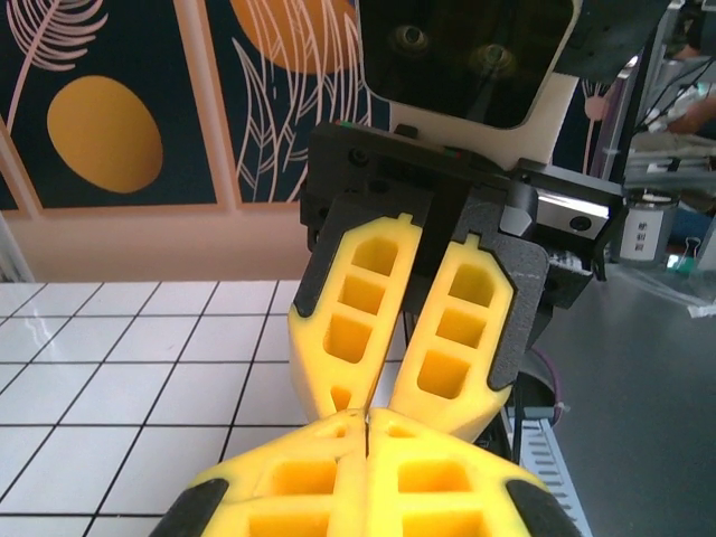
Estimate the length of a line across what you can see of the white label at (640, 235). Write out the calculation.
True span ≈ 7.8 cm
Edges: (636, 260), (645, 211)
Span in the image = √((645 - 636)² + (260 - 211)²) = 50 px
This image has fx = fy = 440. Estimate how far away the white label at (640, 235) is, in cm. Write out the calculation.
Distance = focal length · true span / span in the image = 440 · 7.8 / 50 = 68.6 cm
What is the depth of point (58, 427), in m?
0.485
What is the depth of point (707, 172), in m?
1.026
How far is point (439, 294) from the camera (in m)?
0.112
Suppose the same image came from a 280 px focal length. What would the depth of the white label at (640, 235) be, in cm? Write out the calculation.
Distance = focal length · true span / span in the image = 280 · 7.8 / 50 = 43.7 cm
